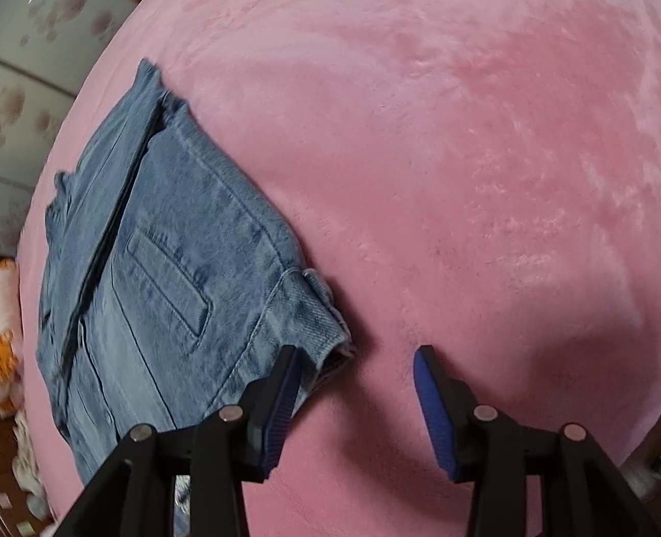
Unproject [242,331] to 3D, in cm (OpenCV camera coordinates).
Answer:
(-4.6, 3.3, 15.8)

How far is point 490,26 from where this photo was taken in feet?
0.41

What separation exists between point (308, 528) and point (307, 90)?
10.46 inches

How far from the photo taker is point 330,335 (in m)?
0.12

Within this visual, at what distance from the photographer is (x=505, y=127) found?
0.386ft

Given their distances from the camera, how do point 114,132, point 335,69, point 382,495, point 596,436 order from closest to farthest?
1. point 596,436
2. point 382,495
3. point 335,69
4. point 114,132

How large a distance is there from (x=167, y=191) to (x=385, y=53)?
7.41 inches

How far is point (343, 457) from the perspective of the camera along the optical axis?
0.13m

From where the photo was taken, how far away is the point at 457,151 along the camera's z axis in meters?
0.13

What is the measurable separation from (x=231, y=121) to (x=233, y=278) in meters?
0.12

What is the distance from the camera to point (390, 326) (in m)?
0.13

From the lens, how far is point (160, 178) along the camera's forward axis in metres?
0.23

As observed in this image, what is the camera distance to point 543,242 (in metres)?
0.11

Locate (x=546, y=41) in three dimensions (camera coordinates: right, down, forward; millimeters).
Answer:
(116, -127, 107)

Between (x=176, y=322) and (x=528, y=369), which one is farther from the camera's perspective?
(x=176, y=322)

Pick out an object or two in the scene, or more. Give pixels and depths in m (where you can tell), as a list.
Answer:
- pink blanket (484, 149): 0.122 m
- floral patterned cabinet (2, 88)

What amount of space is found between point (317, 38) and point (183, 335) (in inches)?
8.79

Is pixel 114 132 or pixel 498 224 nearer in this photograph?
pixel 498 224
